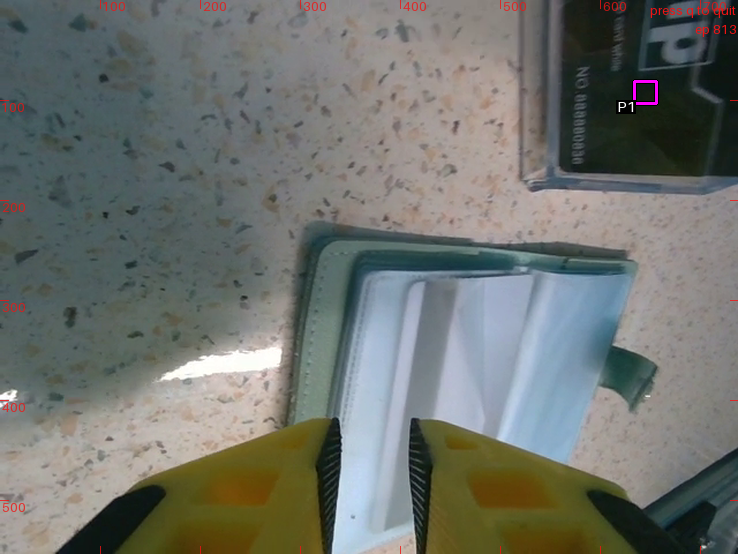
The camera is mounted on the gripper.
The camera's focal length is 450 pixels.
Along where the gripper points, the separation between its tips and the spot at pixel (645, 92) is 60 mm.
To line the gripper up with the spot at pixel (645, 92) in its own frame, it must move 63 mm up.
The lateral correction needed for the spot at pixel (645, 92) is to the right.
